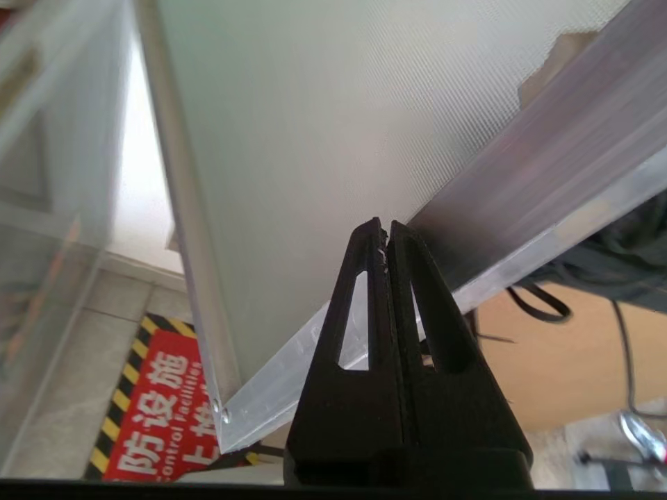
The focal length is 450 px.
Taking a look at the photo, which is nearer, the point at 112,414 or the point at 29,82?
the point at 29,82

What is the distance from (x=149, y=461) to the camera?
1130mm

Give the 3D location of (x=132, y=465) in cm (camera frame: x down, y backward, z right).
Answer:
(53.0, -111.1, -49.3)

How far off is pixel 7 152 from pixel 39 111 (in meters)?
0.070

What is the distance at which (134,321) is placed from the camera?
4.227ft

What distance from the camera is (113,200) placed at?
3.491ft

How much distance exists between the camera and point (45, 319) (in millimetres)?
825

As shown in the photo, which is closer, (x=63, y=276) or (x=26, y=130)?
(x=26, y=130)

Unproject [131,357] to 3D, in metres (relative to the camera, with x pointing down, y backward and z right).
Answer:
(0.293, -1.235, -0.548)

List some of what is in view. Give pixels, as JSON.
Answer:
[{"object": "door", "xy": [331, 124]}]

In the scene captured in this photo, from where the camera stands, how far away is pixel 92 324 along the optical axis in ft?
4.035

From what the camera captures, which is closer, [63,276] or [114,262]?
[63,276]

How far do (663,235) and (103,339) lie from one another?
1267 millimetres

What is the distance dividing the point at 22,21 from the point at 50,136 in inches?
6.80

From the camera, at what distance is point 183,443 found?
1.185 metres

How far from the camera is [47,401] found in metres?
1.099

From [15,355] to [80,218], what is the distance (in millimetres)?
267

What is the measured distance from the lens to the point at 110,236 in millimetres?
1186
